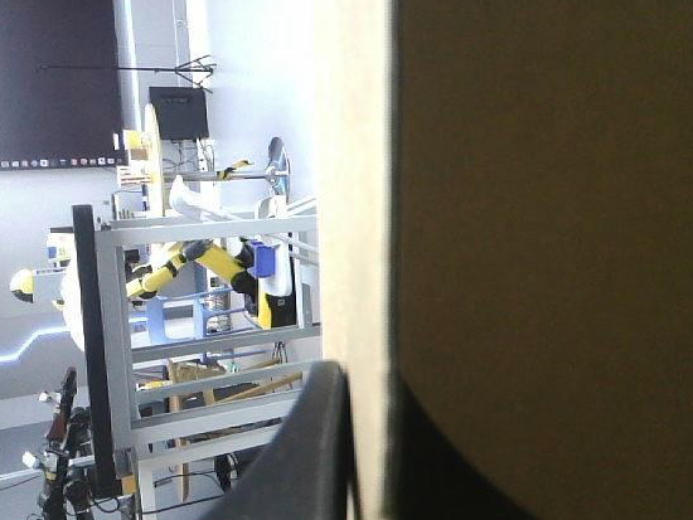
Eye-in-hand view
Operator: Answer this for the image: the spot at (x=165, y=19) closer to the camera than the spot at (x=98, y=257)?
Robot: no
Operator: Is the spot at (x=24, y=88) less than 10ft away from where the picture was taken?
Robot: no
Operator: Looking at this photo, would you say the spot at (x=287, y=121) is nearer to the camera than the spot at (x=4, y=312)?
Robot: yes
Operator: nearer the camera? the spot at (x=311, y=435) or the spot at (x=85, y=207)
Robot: spot at (x=311, y=435)
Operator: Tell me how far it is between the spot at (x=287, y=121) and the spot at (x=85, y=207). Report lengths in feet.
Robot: 5.8
